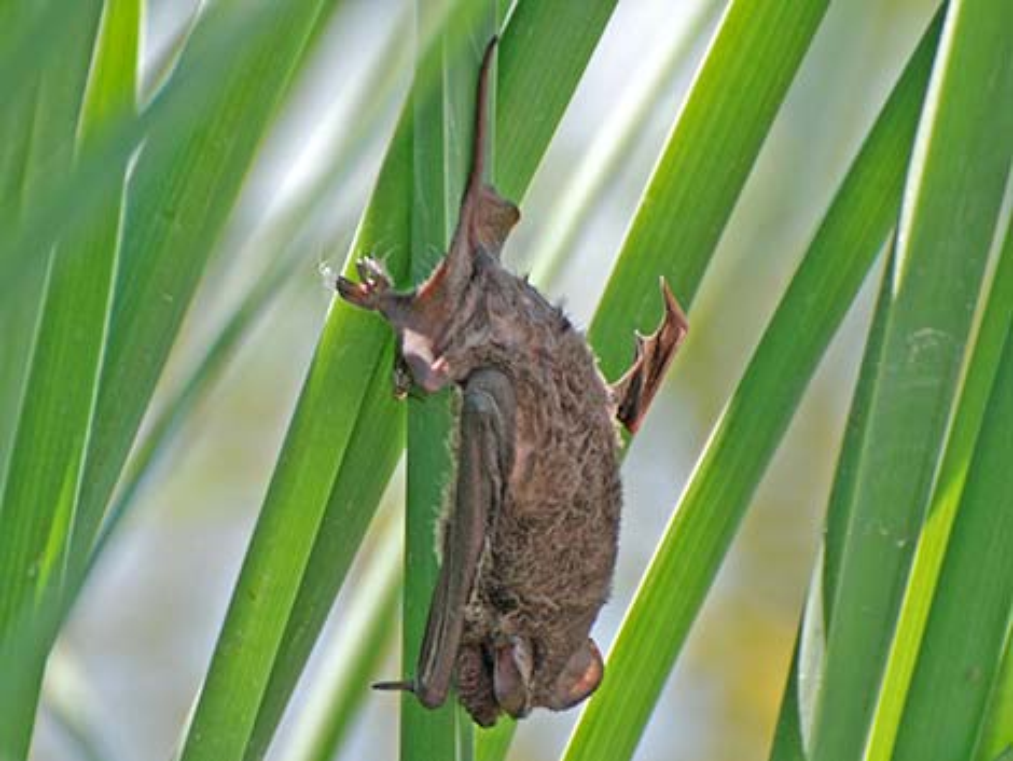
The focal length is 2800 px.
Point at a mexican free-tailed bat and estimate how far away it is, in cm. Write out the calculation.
Location: (511, 466)
Opposite edges: (486, 52), (531, 706)
Size in the image = √((531 - 486)² + (706 - 52)²) = 656 px
Physical size ≈ 9.0 cm
Distance from the camera = focal length · physical size / size in the image = 2800 · 9.0 / 656 = 38.4 cm
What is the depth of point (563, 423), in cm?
38.2
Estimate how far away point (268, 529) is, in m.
0.367
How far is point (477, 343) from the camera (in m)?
0.376
